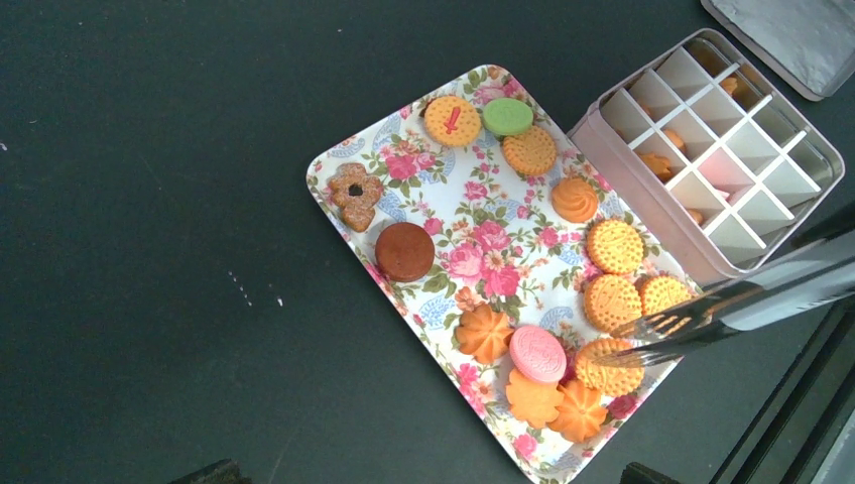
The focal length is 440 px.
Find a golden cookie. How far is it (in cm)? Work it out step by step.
Position in the image: (529, 150)
Edges: (523, 133), (539, 174)
Size in pixels = sqrt((539 - 523)**2 + (174 - 133)**2) = 44 px
Physical size ~ 4.0 cm
Depth = focal length * physical size / size in pixels = 440 * 4.0 / 44 = 40.0 cm
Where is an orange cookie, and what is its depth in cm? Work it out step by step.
Position in the image: (535, 398)
Edges: (506, 391), (558, 411)
Size in pixels = sqrt((558 - 506)**2 + (411 - 391)**2) = 56 px
Physical size ~ 4.0 cm
Depth = focal length * physical size / size in pixels = 440 * 4.0 / 56 = 31.4 cm
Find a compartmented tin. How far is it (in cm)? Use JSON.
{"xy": [752, 168], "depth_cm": 39.0}
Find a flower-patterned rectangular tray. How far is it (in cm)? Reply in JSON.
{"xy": [511, 262], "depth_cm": 35.2}
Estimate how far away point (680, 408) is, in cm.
34.3
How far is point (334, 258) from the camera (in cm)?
33.0
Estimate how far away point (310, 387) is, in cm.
29.9
